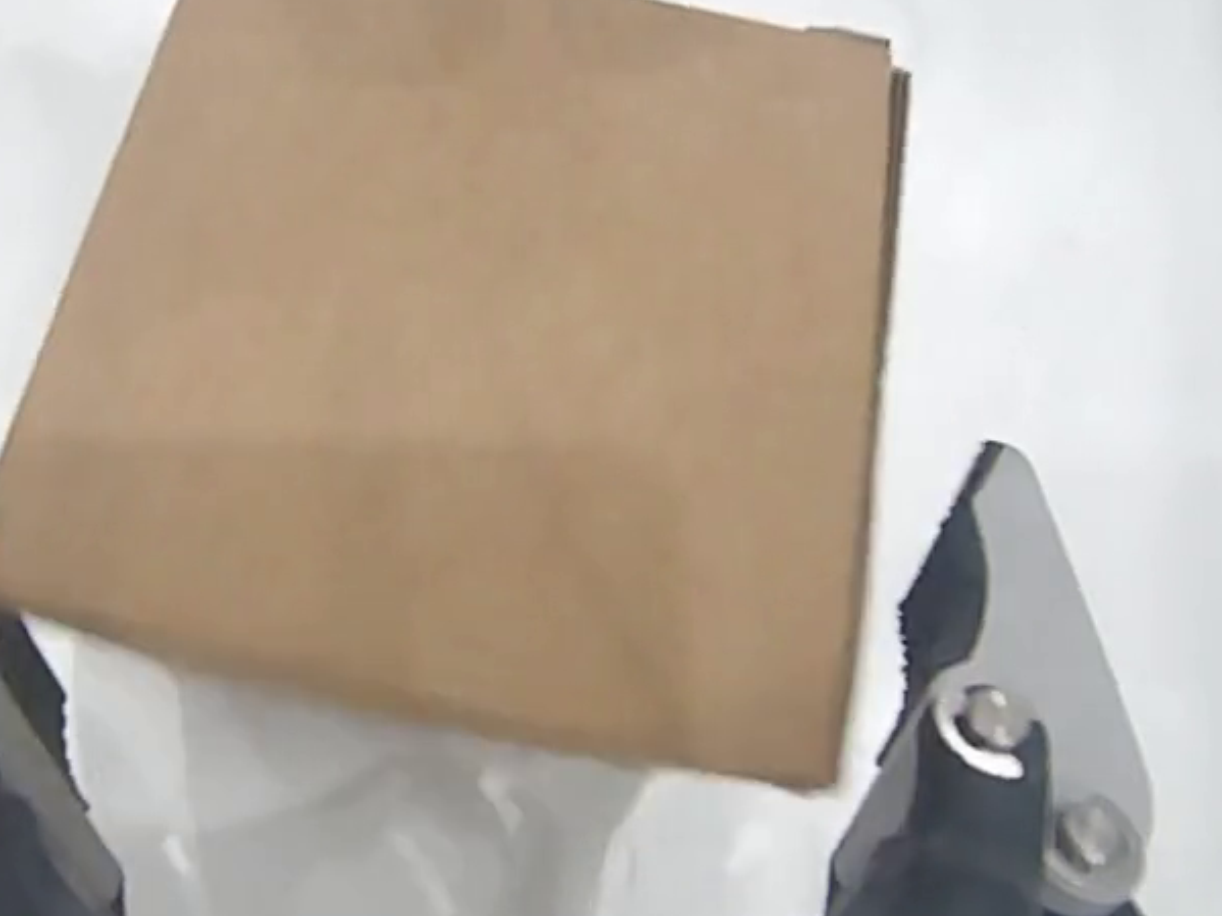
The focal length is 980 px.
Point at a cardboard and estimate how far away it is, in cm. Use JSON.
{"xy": [457, 380], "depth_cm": 9.1}
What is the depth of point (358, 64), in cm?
9.8
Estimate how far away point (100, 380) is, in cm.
9.0
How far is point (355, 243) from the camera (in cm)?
9.3
